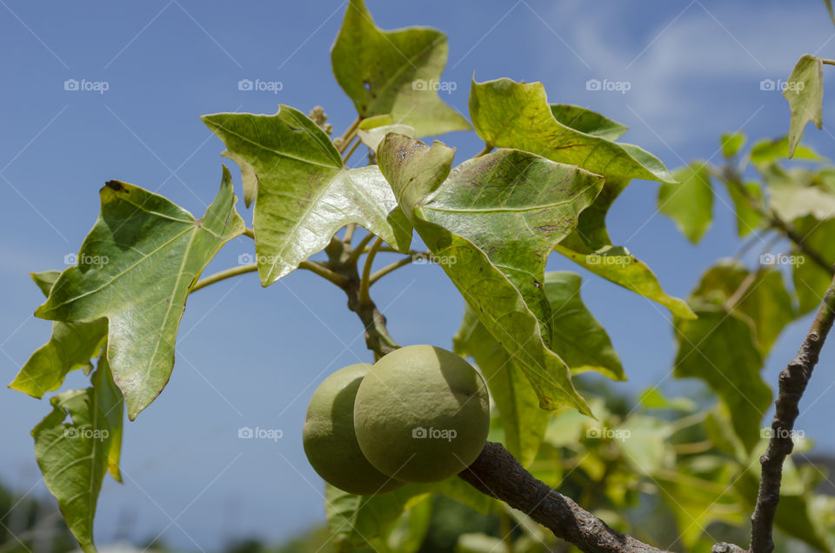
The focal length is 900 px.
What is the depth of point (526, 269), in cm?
31.8
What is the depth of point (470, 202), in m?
0.33
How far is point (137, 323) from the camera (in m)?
0.35
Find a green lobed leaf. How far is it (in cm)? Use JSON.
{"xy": [474, 262], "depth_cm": 29.4}
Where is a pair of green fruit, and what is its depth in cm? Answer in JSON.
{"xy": [397, 420], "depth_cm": 31.1}
